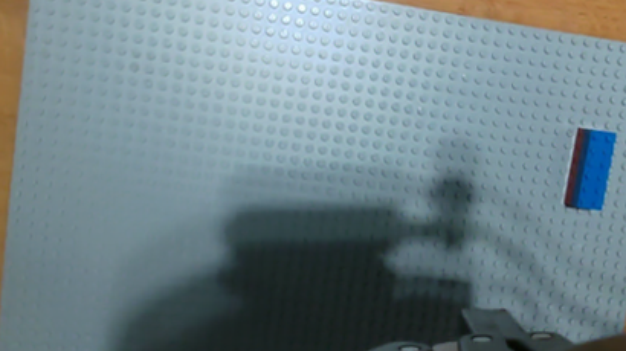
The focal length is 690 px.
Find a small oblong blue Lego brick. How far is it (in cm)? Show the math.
Pixel: (596, 168)
Edges: (585, 207), (597, 132)
Size in pixels = √((597 - 585)² + (207 - 132)²) = 76 px
True size ≈ 4.6 cm
Depth = focal length × true size / size in pixels = 690 × 4.6 / 76 = 41.8 cm
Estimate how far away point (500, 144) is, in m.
0.43
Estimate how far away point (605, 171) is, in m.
0.42
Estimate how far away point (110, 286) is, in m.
0.41
